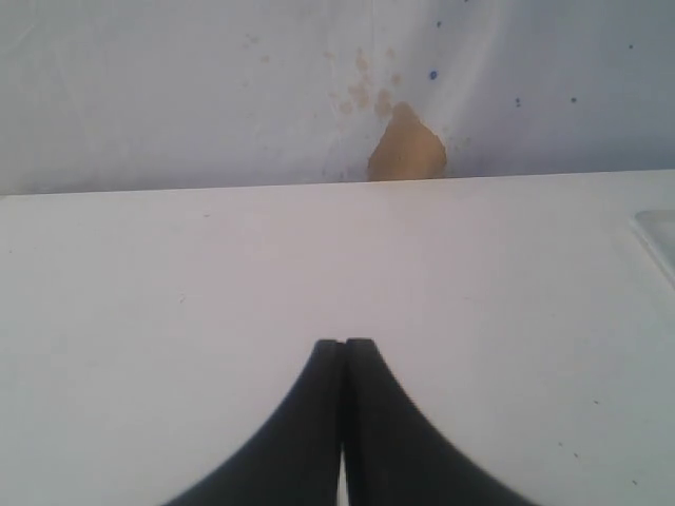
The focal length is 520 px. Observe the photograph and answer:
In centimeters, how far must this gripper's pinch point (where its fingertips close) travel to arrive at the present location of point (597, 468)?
26.3

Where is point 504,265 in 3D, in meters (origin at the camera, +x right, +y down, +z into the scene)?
(0.165, 0.034, 0.508)

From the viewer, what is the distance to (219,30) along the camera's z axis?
25.37 inches

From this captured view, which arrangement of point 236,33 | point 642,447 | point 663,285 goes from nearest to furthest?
1. point 642,447
2. point 663,285
3. point 236,33

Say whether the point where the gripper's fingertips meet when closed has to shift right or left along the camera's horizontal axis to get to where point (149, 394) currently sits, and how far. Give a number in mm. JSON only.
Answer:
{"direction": "left", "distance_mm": 140}

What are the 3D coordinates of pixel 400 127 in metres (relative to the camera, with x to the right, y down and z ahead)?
(0.089, -0.141, 0.712)

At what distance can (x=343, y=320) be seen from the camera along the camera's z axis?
1.471ft

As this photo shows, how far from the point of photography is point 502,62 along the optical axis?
2.178 ft

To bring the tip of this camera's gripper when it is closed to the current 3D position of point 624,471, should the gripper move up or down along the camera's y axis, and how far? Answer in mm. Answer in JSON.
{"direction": "down", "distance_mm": 108}

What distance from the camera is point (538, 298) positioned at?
455 mm

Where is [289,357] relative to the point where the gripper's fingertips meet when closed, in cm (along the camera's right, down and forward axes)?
(-3.8, 7.0, 29.3)

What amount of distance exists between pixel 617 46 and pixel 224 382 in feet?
2.001

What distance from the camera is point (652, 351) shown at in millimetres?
388

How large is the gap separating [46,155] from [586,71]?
0.738 m

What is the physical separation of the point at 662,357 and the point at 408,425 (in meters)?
0.382

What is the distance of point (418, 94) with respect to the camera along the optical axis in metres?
0.687

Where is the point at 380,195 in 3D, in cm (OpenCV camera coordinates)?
(5.9, -4.5, 68.2)

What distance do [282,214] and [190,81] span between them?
0.214 m

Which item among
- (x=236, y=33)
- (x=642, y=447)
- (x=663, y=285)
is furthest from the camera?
(x=236, y=33)

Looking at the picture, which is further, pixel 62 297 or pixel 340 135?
pixel 340 135

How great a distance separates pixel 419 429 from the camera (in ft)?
0.260

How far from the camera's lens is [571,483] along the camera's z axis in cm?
29.9

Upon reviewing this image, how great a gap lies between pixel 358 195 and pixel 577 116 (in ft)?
1.025

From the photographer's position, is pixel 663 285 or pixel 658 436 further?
pixel 663 285

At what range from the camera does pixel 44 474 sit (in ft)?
1.090

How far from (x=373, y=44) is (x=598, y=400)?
1.561 feet

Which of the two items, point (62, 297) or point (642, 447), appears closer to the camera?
point (642, 447)
